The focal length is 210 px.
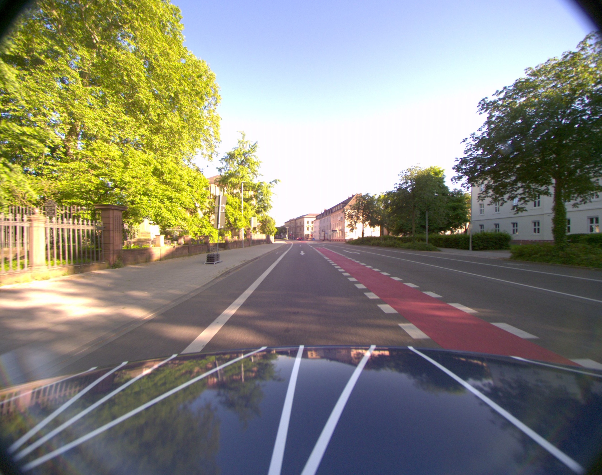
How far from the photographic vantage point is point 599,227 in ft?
79.3

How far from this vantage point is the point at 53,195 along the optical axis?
9.98 metres

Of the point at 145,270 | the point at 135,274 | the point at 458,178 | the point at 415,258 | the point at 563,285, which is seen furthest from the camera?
the point at 458,178

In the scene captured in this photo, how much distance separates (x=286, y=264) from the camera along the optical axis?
40.4 feet

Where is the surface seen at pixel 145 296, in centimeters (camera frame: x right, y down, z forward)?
(-446, 162, 603)

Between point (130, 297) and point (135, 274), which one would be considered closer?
point (130, 297)

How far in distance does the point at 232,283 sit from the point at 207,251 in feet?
37.8

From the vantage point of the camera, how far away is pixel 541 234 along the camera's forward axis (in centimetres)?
3057

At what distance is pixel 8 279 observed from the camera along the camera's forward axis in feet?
19.4

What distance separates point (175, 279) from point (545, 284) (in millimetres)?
12659

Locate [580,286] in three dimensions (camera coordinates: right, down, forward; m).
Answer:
(8.77, 1.47, 6.67)

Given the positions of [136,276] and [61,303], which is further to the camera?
[136,276]

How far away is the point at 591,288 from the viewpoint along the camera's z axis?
6.32 metres

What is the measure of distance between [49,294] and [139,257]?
4.97 m

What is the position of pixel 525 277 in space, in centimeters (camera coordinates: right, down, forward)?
(847, 142, 801)

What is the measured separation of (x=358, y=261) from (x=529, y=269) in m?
7.97

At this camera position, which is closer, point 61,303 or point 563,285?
point 61,303

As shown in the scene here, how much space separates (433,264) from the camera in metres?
11.5

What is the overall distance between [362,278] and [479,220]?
152 ft

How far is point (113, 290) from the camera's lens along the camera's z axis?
6319mm

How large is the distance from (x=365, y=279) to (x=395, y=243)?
2398cm

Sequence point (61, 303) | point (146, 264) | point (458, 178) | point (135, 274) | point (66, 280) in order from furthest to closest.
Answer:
1. point (458, 178)
2. point (146, 264)
3. point (135, 274)
4. point (66, 280)
5. point (61, 303)

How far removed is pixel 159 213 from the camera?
1091 centimetres
